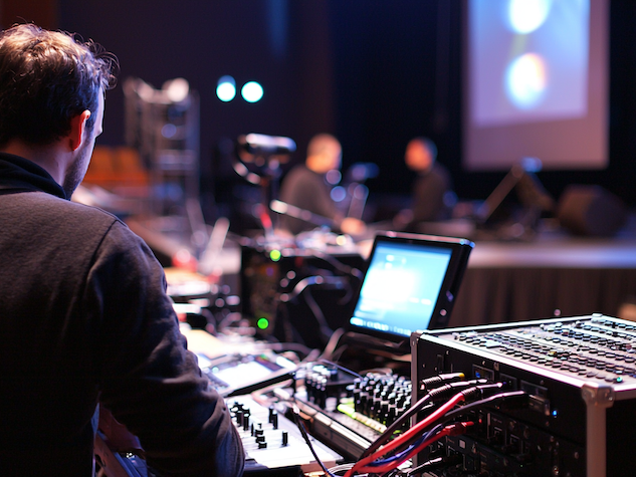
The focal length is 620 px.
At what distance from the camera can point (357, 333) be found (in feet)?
5.42

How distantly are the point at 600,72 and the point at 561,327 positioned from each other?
22.1 ft

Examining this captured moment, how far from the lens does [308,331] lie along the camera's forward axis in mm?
2012

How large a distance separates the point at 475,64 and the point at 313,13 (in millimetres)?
3574

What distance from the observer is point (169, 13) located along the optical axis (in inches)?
429

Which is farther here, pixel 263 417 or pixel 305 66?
pixel 305 66

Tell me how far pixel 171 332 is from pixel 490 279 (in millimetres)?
3498

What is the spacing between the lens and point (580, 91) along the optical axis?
23.5 ft

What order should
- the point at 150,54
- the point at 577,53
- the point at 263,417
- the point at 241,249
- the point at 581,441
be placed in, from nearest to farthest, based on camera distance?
the point at 581,441 < the point at 263,417 < the point at 241,249 < the point at 577,53 < the point at 150,54

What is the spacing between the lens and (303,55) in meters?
11.6

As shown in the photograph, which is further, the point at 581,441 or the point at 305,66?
the point at 305,66

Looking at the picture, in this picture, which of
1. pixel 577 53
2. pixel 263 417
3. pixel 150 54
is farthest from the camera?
pixel 150 54

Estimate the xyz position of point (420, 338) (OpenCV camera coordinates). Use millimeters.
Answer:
(173, 171, 1065)

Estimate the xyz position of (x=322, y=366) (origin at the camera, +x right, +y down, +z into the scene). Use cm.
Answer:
(1, 31, 150)

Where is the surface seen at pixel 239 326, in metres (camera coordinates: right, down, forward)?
(-0.28, 0.32, 2.23)

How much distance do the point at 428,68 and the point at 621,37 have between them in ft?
11.0

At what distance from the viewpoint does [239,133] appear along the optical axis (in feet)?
38.2

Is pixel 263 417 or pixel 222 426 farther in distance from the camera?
pixel 263 417

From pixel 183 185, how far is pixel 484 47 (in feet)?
15.8

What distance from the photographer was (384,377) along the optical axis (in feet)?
4.59

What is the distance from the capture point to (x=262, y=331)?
2074 mm

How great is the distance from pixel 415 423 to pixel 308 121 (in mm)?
10723

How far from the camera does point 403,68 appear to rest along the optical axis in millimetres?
10595
